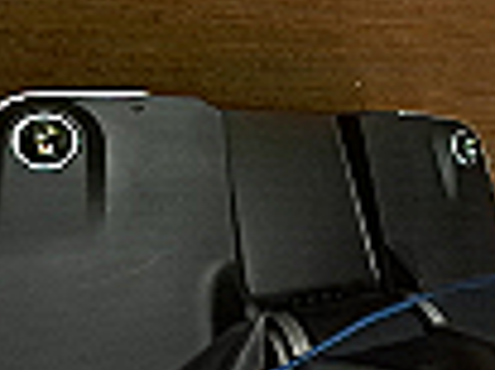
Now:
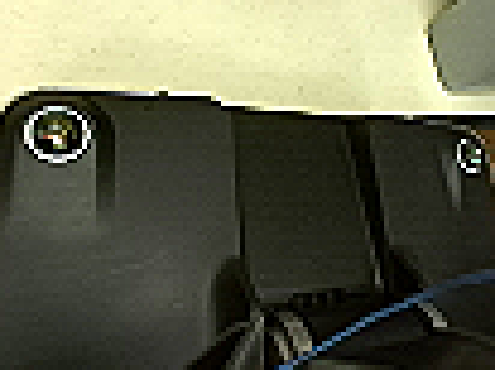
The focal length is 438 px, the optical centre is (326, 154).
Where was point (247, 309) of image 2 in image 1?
[242, 310]
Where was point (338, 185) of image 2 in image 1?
[333, 181]
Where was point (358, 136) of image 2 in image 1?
[352, 134]
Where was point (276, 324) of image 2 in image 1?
[272, 324]
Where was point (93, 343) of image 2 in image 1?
[89, 350]
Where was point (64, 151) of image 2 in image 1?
[53, 160]
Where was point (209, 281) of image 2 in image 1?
[203, 284]
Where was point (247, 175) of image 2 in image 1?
[240, 175]
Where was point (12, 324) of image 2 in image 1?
[6, 333]
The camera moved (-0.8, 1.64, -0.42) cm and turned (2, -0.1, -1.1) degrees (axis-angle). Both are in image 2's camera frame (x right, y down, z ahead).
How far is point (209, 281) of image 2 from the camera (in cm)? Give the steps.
Same point in image 1: (203, 284)
Lens distortion: small
Corrected for the turn = (203, 284) rotated by (-2, 0.1, 1.1) degrees = (200, 298)
Shift in y = 298 - 281 = 17 px
Pixels from centre = 298 - 154 = 144 px
Depth = (focal length × move down - pixels from centre × move ahead) / shift = (438 × 1.64 - 144 × (-0.42)) / 17 = (718.32 - (-60.48)) / 17 = 778.8 / 17 = 45.8 cm
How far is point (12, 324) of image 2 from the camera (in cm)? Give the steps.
Same point in image 1: (6, 333)
Lens distortion: small
Corrected for the turn = (6, 333) rotated by (-2, 0.1, 1.1) degrees = (-1, 345)
Shift in y = 345 - 324 = 21 px
Pixels from centre = 345 - 154 = 191 px
Depth = (focal length × move down - pixels from centre × move ahead) / shift = (438 × 1.64 - 191 × (-0.42)) / 21 = (718.32 - (-80.22)) / 21 = 798.54 / 21 = 38.0 cm
